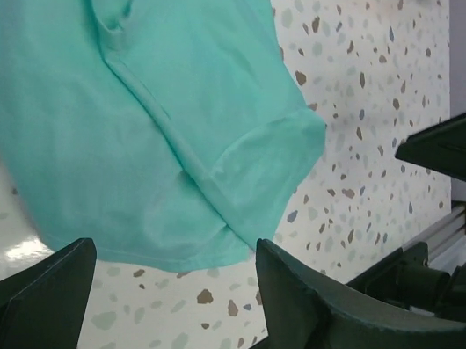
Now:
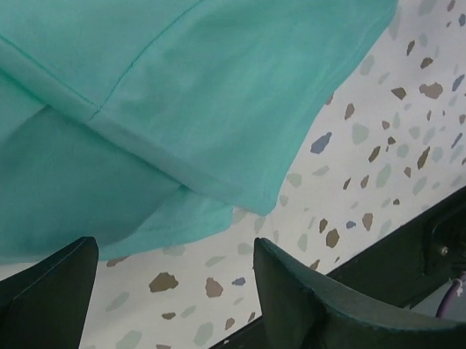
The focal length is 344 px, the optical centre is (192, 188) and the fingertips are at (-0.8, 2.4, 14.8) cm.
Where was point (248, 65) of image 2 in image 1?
[259, 165]
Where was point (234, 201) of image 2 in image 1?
[249, 242]
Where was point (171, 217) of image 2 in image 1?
[217, 246]
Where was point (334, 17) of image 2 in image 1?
[296, 147]
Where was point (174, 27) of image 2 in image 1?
[236, 141]
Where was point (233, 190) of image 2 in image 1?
[250, 233]
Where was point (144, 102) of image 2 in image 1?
[222, 173]
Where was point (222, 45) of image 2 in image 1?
[250, 153]
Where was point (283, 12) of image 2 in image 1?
[275, 142]
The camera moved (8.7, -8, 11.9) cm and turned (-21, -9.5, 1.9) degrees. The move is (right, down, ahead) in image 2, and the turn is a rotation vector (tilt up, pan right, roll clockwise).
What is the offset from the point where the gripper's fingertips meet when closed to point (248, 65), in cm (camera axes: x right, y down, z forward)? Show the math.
In image 1: (259, 165)
Lens distortion: small
Without the rotation = (259, 165) rotated by (21, 9.5, -1.9) degrees = (329, 20)
Parallax in x = 329 - 248 = 81 px
Pixels from centre = 329 - 192 = 137 px
Depth = (focal length * move right - pixels from centre * move ahead) / parallax = (344 * 8.7 - 137 * 11.9) / 81 = (2992.8 - 1630.3) / 81 = 1362.5 / 81 = 16.8 cm
Right of the camera = (x - centre x) * depth / focal length = (248 - 192) * 16.8 / 344 = 2.7 cm
Down from the camera = (y - centre y) * depth / focal length = (65 - 188) * 16.8 / 344 = -6.0 cm
Offset = (right, down, depth) - fingertips = (2.7, -6.0, 16.8) - (-0.8, 2.4, 14.8) = (3.5, -8.4, 2.0) cm
Would closing now pinch that exact spot? no
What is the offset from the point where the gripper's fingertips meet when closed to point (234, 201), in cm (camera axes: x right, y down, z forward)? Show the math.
In image 1: (249, 242)
Lens distortion: small
Without the rotation = (249, 242) rotated by (21, 9.5, -1.9) degrees = (311, 111)
Parallax in y = 111 - 201 = -90 px
Pixels from centre = 111 - 188 = -77 px
Depth = (focal length * move down - pixels from centre * move ahead) / parallax = (344 * (-8) - (-77) * 11.9) / (-90) = (-2752 - (-916.3)) / (-90) = -1835.7 / (-90) = 20.4 cm
Right of the camera = (x - centre x) * depth / focal length = (234 - 192) * 20.4 / 344 = 2.5 cm
Down from the camera = (y - centre y) * depth / focal length = (201 - 188) * 20.4 / 344 = 0.8 cm
Offset = (right, down, depth) - fingertips = (2.5, 0.8, 20.4) - (-0.8, 2.4, 14.8) = (3.3, -1.6, 5.6) cm
Would closing now pinch that exact spot? no
